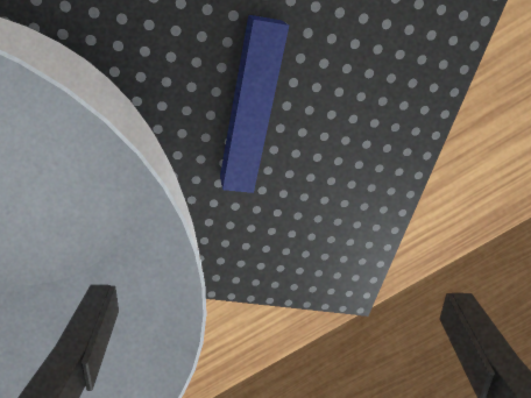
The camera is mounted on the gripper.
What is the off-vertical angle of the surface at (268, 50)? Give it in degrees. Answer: 90
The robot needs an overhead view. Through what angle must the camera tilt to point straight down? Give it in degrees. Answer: 31
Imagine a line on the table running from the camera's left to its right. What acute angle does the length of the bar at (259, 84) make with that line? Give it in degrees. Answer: 78
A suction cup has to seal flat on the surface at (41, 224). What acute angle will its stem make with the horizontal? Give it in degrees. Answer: 90
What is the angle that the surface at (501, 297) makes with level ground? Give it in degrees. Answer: 90
